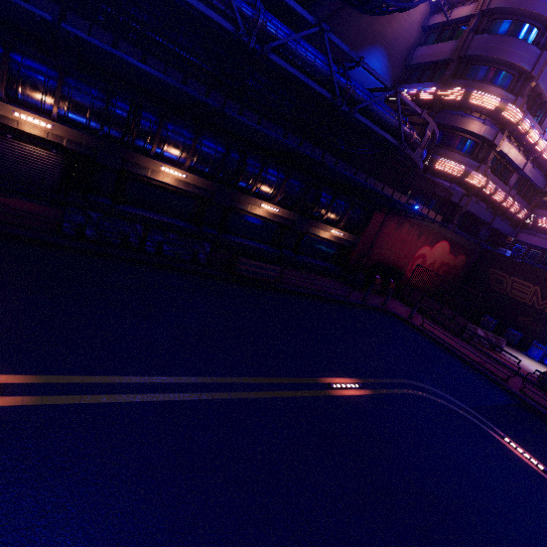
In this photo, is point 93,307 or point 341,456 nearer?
point 341,456

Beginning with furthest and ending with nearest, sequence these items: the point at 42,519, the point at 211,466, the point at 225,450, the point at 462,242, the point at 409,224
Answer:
the point at 462,242 → the point at 409,224 → the point at 225,450 → the point at 211,466 → the point at 42,519

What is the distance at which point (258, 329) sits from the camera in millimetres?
10047

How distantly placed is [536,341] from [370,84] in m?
23.5

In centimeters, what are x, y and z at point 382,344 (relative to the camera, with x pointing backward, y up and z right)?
(-1320, -299, 457)

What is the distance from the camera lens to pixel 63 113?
12.0m

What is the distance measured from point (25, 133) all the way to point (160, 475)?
13166mm

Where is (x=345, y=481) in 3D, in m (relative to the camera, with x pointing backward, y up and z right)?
(-5.63, -3.73, 1.30)

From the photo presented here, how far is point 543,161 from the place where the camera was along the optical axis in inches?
1041

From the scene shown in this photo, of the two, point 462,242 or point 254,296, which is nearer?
point 254,296

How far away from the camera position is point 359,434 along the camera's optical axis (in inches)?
278

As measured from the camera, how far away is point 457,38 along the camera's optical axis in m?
24.5

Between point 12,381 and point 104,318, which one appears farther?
point 104,318

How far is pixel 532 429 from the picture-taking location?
36.3ft

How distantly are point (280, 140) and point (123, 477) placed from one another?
10.2m

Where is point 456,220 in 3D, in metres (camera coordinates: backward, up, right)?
(-24.58, 4.07, 14.17)

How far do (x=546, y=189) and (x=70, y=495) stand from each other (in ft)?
124

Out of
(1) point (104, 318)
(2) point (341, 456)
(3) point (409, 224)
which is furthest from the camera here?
(3) point (409, 224)

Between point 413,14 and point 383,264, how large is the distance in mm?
20954

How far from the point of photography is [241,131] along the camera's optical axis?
13307mm

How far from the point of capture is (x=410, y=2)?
1777 cm

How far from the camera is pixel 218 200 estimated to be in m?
15.5

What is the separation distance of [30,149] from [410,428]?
16.0 meters
